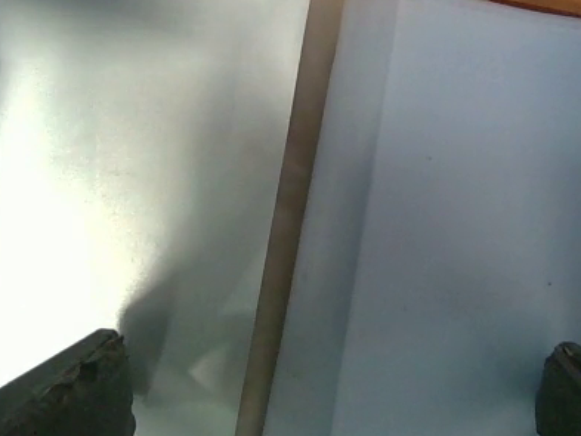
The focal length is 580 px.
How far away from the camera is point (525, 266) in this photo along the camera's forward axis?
0.090 m

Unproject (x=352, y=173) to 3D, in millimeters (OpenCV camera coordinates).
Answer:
(10, -7, 90)

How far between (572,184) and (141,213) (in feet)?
0.230

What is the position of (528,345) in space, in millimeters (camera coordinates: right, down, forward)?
(39, 21, 93)

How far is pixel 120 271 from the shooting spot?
101mm

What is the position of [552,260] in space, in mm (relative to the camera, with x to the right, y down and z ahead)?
(42, 7, 90)

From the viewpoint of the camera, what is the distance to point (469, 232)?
0.090m

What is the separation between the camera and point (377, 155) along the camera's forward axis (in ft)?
0.288

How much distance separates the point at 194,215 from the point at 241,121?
0.017 m

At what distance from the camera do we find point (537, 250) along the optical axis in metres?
0.090

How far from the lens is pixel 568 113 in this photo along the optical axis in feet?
0.280

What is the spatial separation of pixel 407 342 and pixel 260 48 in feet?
0.174

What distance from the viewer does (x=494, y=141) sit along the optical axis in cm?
8.7

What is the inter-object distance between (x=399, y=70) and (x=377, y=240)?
0.026 meters

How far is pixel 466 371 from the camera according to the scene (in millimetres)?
94

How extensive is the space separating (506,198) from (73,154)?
0.071m

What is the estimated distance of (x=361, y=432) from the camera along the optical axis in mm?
95

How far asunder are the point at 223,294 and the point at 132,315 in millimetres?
16
